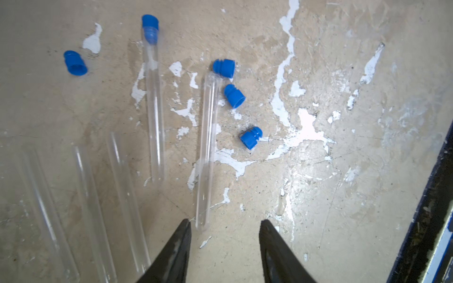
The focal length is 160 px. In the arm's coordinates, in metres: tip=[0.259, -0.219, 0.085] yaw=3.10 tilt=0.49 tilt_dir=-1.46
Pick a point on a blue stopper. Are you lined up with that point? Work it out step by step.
Blue stopper: at (149, 24)
Spot straight below the gripper: (231, 191)
Error right in the picture ~ -0.082 m
Error up in the picture ~ 0.164 m
Picture right, in the arm's axes = (cos(yaw), sin(yaw)) = (cos(3.10), sin(3.10)) = (-0.999, 0.042)
Picture up, in the arm's axes = (-sin(yaw), cos(yaw)) = (-0.042, -0.999)
Move = error right * picture right + error up * picture up = -0.082 * (-0.999, 0.042) + 0.164 * (-0.042, -0.999) = (0.075, -0.167) m
Goal = tip + move = (0.259, -0.219) + (0.075, -0.167) = (0.334, -0.386) m
Distance to move = sqrt(0.075**2 + (-0.167)**2) = 0.183 m
Lined up (within 0.02 m)? 0.183 >= 0.02, so no
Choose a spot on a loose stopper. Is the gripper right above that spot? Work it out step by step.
Loose stopper: at (223, 68)
Spot straight below the gripper: (231, 191)
Error right in the picture ~ -0.006 m
Error up in the picture ~ 0.117 m
Picture right, in the arm's axes = (cos(yaw), sin(yaw)) = (cos(3.10), sin(3.10)) = (-0.999, 0.042)
Picture up, in the arm's axes = (-sin(yaw), cos(yaw)) = (-0.042, -0.999)
Move = error right * picture right + error up * picture up = -0.006 * (-0.999, 0.042) + 0.117 * (-0.042, -0.999) = (0.001, -0.117) m
Goal = tip + move = (0.259, -0.219) + (0.001, -0.117) = (0.260, -0.336) m
Distance to move = sqrt(0.001**2 + (-0.117)**2) = 0.117 m
Lined up (within 0.02 m)? 0.117 >= 0.02, so no
